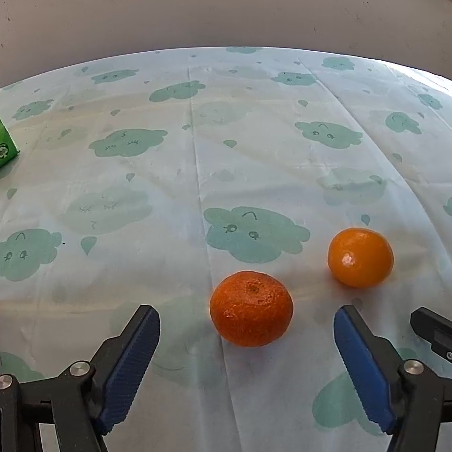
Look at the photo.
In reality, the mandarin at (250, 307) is 3.8cm wide.
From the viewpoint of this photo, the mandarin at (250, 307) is 12.4cm away.
